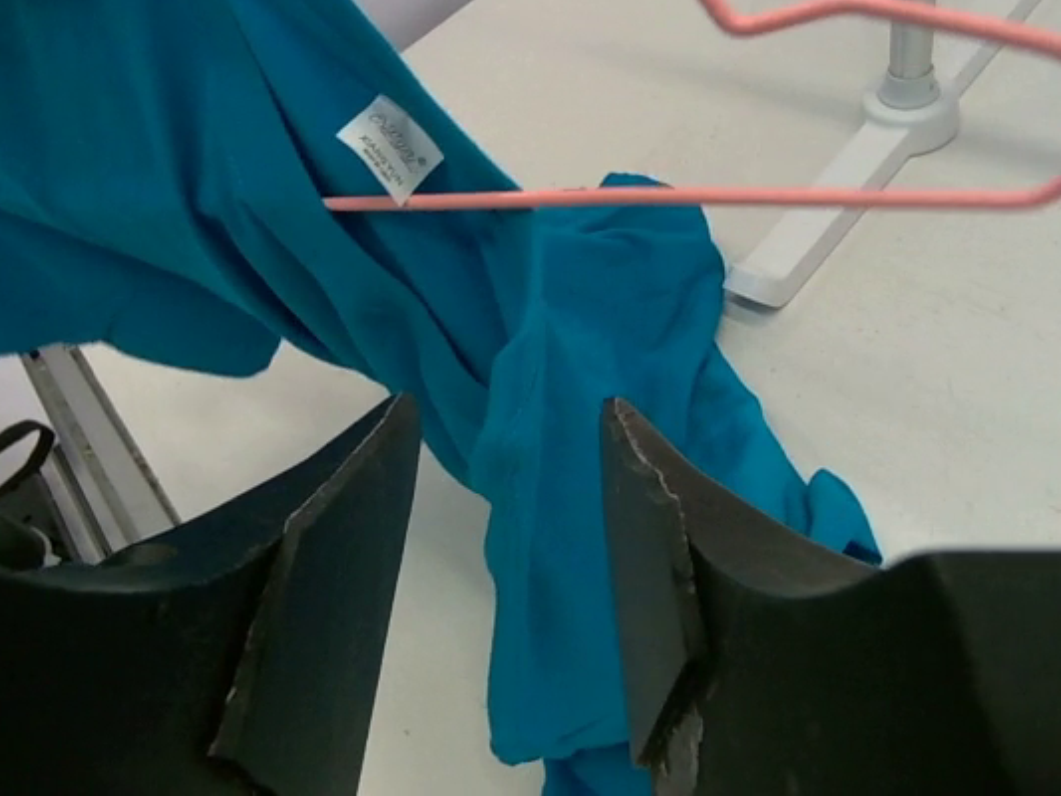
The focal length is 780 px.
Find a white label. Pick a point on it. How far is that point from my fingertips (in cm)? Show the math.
Where the fingertips would meet: at (507, 417), depth ≈ 14.9 cm
White label: at (383, 134), depth ≈ 22.1 cm
Ahead = object depth - fingertip depth = 22.1 - 14.9 = 7.2 cm
Right of the fingertips ≈ -3.8 cm
Down from the fingertips ≈ -7.2 cm
Total distance = √(ahead² + right² + down²) = √(7.2² + (-3.8)² + (-7.2)²) = 10.9 cm
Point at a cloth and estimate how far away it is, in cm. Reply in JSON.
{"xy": [130, 100], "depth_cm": 22.8}
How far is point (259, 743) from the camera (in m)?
0.07
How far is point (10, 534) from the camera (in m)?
0.45
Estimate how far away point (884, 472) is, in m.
0.37
